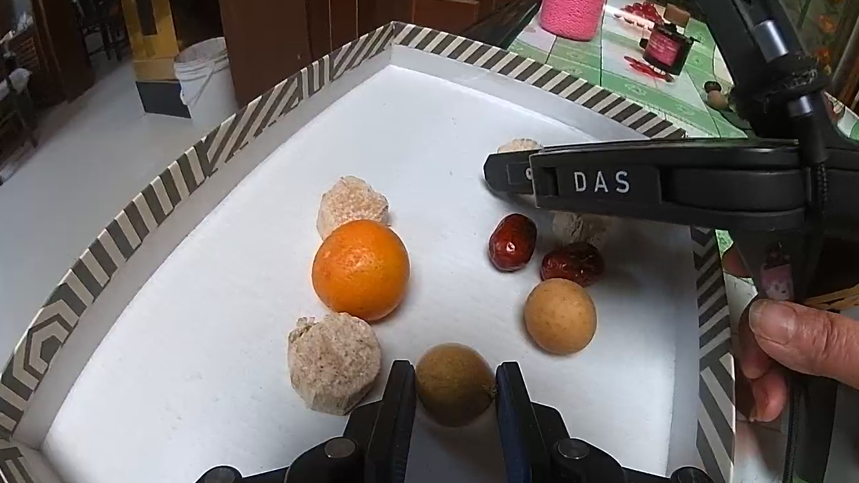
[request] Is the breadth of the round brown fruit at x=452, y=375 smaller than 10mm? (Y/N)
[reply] N
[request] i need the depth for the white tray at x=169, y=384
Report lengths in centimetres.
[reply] Maybe 11.2cm.
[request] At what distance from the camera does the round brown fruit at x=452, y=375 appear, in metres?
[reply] The round brown fruit at x=452, y=375 sits about 0.112m away.
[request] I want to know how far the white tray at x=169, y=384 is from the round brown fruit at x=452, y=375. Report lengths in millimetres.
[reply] It comes to 102mm.
